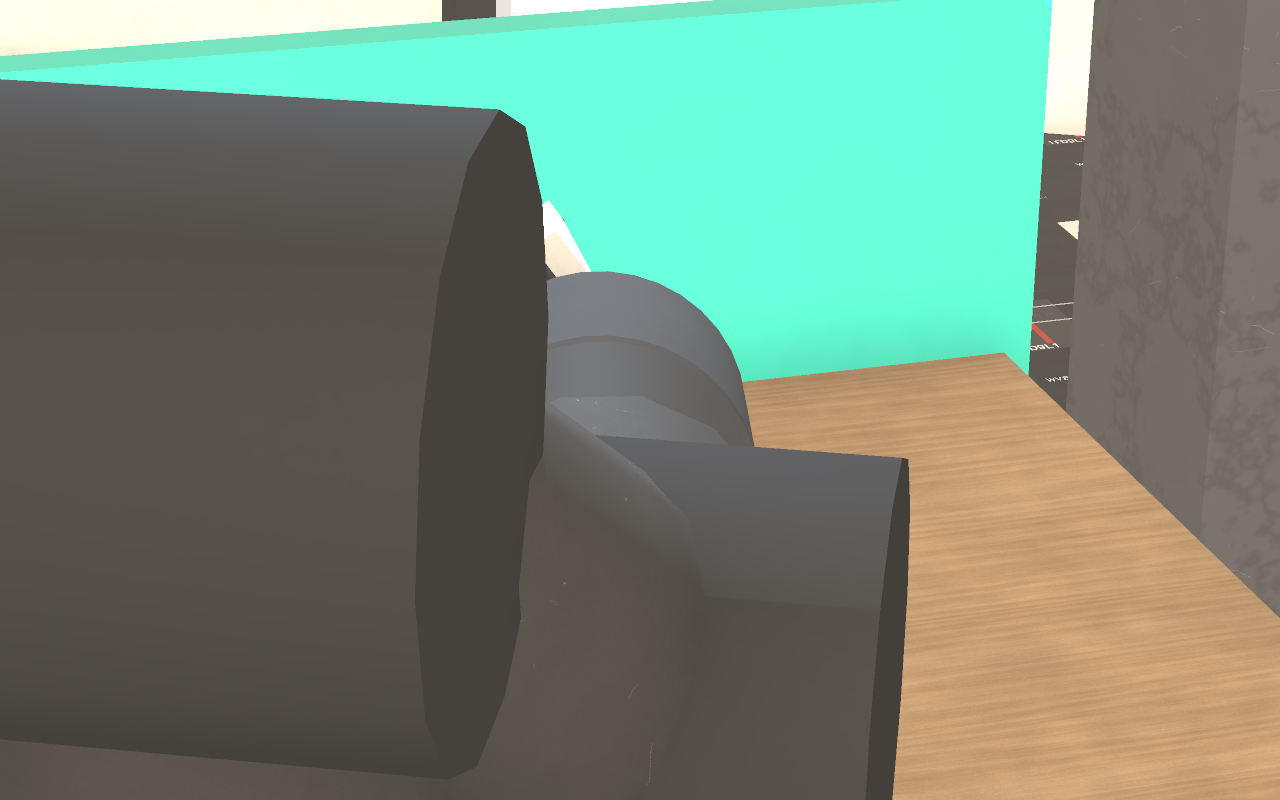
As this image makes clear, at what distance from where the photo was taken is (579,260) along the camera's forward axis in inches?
30.32

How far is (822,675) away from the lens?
0.54 meters

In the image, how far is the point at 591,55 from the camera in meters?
1.27

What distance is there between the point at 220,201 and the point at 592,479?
11.3 centimetres

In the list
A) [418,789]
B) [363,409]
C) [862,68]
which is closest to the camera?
[363,409]

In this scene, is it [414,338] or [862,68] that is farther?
[862,68]

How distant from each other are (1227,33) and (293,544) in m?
2.00

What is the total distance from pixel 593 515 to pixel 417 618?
0.10 m

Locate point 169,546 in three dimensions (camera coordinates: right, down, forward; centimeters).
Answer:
(-6.1, 1.9, 41.8)

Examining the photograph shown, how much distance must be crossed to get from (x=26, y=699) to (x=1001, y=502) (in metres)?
0.83

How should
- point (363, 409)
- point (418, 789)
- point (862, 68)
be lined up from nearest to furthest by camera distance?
1. point (363, 409)
2. point (418, 789)
3. point (862, 68)

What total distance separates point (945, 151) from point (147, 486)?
938 millimetres

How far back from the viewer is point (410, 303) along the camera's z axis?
0.41 m

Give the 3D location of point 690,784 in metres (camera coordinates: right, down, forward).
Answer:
(0.009, 0.065, 0.546)

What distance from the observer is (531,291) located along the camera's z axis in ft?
1.59

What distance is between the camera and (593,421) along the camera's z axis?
2.083 feet

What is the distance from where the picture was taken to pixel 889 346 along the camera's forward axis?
4.453 ft

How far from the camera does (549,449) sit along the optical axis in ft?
1.67

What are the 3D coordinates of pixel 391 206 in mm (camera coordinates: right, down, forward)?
(-33, -25, 424)

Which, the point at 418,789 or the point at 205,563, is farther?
the point at 418,789

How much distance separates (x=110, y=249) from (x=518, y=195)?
6.9 centimetres

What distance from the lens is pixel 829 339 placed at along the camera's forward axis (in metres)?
1.35
